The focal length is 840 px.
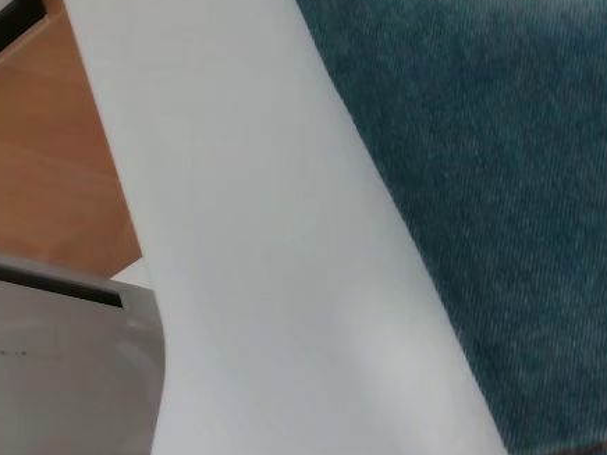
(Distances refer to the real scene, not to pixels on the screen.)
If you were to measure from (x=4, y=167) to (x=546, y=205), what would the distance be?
1325 millimetres

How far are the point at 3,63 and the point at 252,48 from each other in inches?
51.98

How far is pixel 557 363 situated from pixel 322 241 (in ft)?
0.235

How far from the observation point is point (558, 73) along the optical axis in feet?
0.713

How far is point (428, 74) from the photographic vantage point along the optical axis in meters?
0.234

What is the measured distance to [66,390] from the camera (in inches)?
22.46

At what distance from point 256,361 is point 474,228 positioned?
72mm

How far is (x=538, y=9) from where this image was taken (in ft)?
0.734

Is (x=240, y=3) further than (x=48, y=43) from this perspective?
No

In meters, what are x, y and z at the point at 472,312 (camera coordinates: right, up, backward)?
(0.043, -0.021, -0.213)

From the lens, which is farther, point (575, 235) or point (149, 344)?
point (149, 344)

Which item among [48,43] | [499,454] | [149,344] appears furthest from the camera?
[48,43]

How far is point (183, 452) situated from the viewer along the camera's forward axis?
24.4 cm

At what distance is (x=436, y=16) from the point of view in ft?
0.777

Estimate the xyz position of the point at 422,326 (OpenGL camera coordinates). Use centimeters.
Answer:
(3.1, -2.6, -21.9)

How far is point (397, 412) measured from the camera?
217 millimetres

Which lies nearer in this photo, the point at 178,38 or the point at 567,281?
the point at 567,281

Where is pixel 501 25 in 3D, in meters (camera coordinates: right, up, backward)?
(0.053, 0.054, -0.227)

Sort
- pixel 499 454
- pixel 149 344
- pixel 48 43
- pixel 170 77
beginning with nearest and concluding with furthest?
pixel 499 454, pixel 170 77, pixel 149 344, pixel 48 43

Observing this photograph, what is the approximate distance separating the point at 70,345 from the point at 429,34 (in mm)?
440

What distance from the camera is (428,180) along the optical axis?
0.227 meters

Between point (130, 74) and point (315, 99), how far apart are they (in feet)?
0.242

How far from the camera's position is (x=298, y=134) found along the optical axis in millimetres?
249
